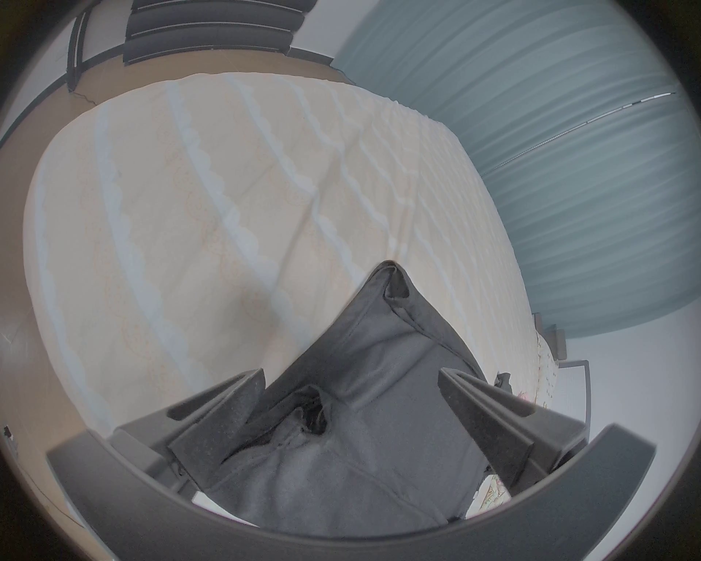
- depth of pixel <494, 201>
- 109.4 cm
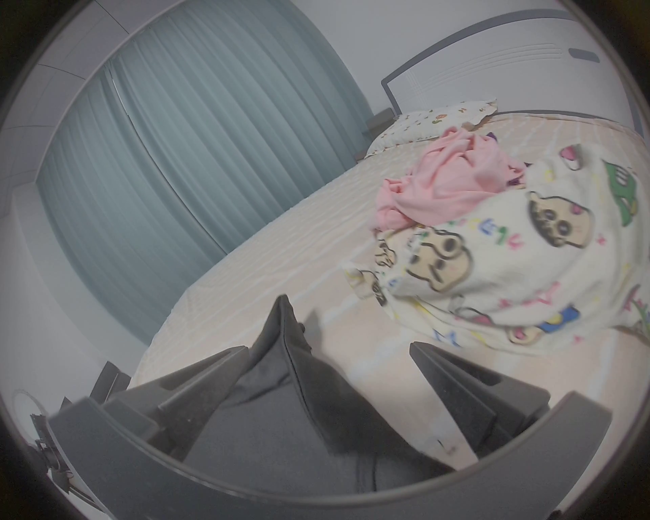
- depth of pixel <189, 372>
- 5.1 cm
